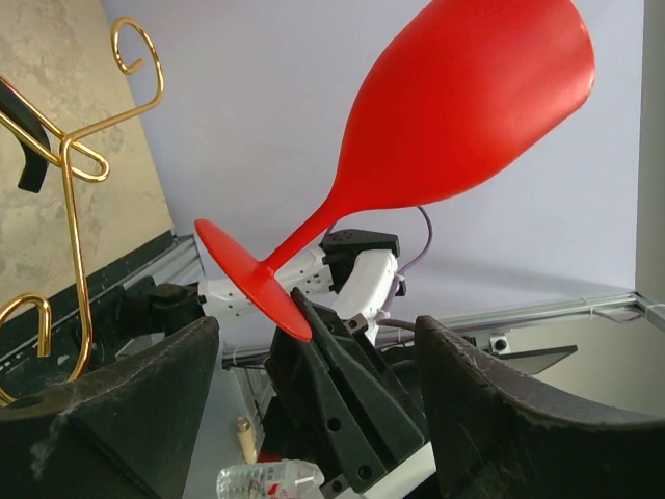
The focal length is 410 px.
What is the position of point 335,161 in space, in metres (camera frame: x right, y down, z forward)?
(-0.005, -0.181, 0.801)

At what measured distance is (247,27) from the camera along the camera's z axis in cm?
74.4

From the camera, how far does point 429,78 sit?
0.151 metres

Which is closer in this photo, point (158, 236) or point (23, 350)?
point (23, 350)

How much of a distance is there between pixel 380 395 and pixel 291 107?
26.03 inches

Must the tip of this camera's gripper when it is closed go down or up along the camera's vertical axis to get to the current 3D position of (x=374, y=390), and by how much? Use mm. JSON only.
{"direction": "down", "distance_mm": 57}

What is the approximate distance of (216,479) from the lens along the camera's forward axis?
832mm

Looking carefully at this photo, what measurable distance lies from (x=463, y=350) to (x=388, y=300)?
452 millimetres

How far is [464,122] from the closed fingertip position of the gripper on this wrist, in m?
0.093

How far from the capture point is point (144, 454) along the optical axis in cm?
8.9

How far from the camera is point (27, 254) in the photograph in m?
0.491

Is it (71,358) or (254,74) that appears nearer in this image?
(71,358)

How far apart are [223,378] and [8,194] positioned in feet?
1.967

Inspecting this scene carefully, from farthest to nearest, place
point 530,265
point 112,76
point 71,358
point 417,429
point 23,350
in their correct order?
1. point 530,265
2. point 112,76
3. point 71,358
4. point 23,350
5. point 417,429

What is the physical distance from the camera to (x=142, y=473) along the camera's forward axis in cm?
8.9

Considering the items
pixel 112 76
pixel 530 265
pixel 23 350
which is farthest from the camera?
pixel 530 265

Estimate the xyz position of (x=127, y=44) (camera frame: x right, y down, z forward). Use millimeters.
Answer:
(-406, -403, 770)

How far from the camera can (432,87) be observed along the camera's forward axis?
0.497ft

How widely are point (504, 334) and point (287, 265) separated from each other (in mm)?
492

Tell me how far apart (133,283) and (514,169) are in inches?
27.92

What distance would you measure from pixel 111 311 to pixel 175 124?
40.7cm

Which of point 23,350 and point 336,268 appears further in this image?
point 336,268

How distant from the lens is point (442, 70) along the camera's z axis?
0.149m

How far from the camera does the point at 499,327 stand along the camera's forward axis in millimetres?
826

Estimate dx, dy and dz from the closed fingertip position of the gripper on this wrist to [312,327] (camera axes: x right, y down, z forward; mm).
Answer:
(-6, 16, 72)

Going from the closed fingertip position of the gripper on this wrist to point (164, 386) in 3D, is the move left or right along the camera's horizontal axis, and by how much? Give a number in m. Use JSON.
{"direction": "left", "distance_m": 0.035}

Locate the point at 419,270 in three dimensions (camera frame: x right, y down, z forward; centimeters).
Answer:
(16.9, 3.7, 83.8)
